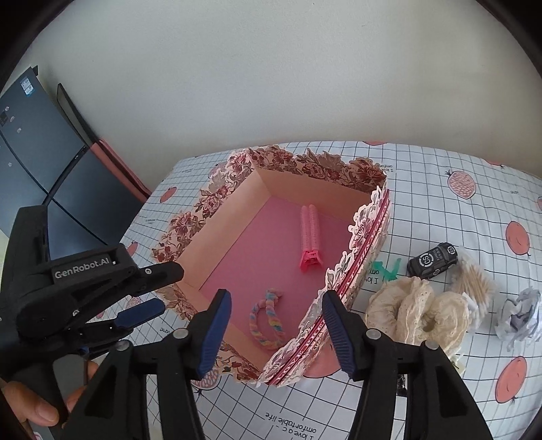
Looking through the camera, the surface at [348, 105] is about 38.8 cm away.
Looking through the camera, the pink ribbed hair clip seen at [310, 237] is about 28.6 cm away.
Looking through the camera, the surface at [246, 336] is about 25.9 cm away.
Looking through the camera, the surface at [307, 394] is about 19.3 cm away.
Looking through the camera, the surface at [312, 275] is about 27.5 cm away.
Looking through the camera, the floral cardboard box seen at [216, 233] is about 33.1 cm away.
